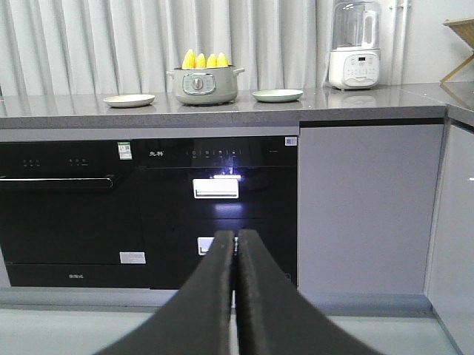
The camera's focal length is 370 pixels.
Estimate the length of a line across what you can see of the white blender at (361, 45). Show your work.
Real size ≈ 21.0 cm
Endpoints: (332, 45), (378, 45)
Size in pixels = 378 - 332 = 46 px
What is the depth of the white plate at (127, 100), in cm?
136.4
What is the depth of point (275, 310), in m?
0.073
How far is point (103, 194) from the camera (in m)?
1.364
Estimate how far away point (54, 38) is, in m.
1.830
